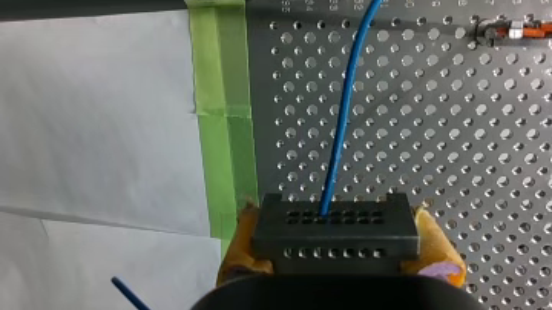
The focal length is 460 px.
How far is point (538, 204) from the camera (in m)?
0.387
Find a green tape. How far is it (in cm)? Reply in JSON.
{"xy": [218, 16], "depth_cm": 38.9}
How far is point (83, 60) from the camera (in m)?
0.420
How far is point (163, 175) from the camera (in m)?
0.437
